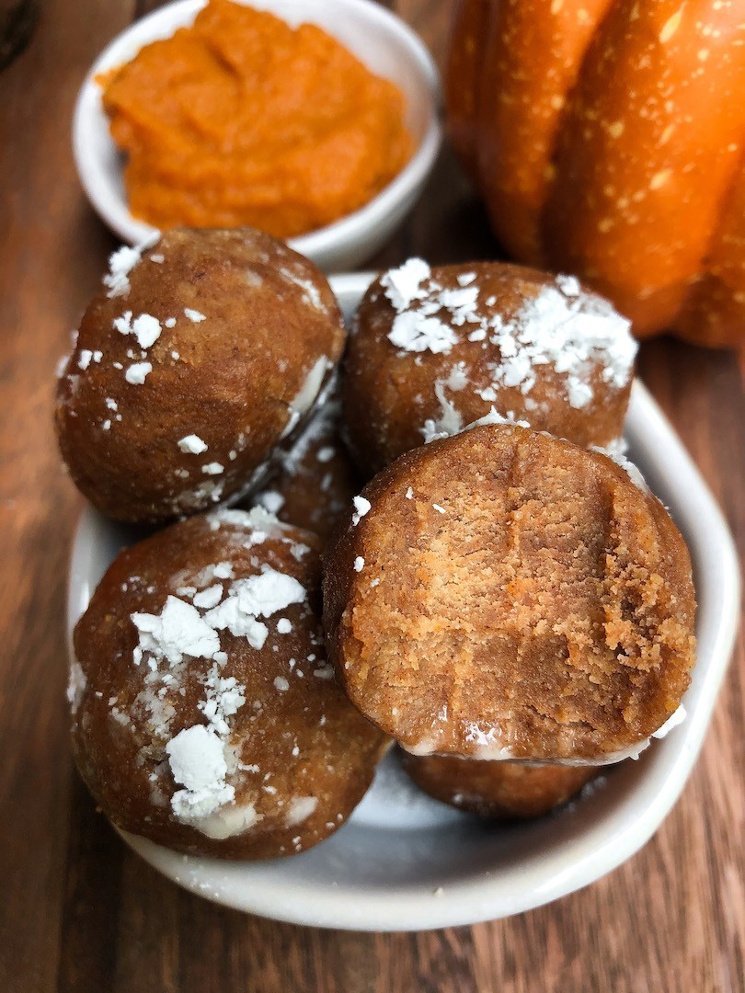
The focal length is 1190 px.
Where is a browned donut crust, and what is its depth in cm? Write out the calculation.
Location: (511, 600)
Edges: (326, 559), (693, 643)
Span in the image = sqrt((693 - 326)**2 + (643 - 559)**2) = 376 px
Real span ~ 3.8 cm
Distance = focal length * real span / span in the image = 1190 * 3.8 / 376 = 12.0 cm
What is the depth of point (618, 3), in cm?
14.8
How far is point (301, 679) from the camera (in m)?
0.129
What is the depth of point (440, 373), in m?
0.135
